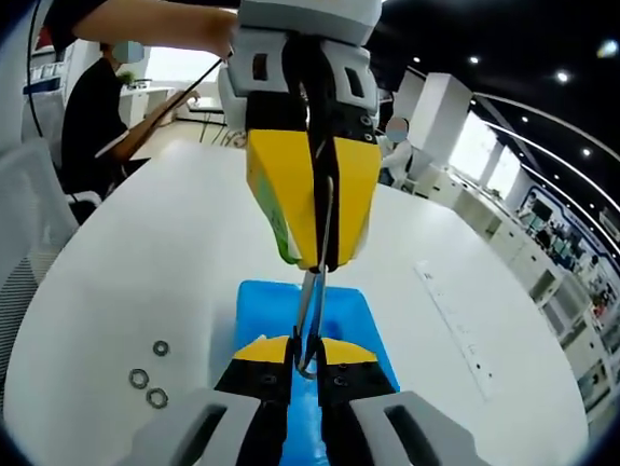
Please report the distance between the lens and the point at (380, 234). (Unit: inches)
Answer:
approx. 18.5 inches
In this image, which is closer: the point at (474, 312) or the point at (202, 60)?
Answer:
the point at (474, 312)
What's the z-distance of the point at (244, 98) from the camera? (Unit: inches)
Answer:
approx. 3.0 inches
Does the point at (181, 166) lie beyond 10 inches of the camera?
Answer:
yep
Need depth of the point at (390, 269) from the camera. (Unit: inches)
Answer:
approx. 14.7 inches
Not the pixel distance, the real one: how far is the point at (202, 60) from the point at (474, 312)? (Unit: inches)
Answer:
approx. 190.4 inches
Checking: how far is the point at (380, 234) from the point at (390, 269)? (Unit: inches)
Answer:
approx. 4.5 inches
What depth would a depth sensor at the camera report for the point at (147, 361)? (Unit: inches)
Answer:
approx. 5.3 inches
